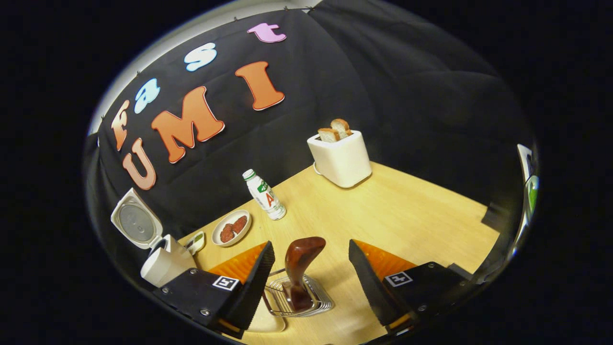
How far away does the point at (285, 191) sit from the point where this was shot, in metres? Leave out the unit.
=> 0.610
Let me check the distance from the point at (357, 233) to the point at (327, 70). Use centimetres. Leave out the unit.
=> 72.9
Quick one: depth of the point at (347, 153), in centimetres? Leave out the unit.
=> 37.8
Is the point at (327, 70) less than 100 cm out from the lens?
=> yes
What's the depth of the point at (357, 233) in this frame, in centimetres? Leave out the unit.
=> 30.5
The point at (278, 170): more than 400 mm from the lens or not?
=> yes
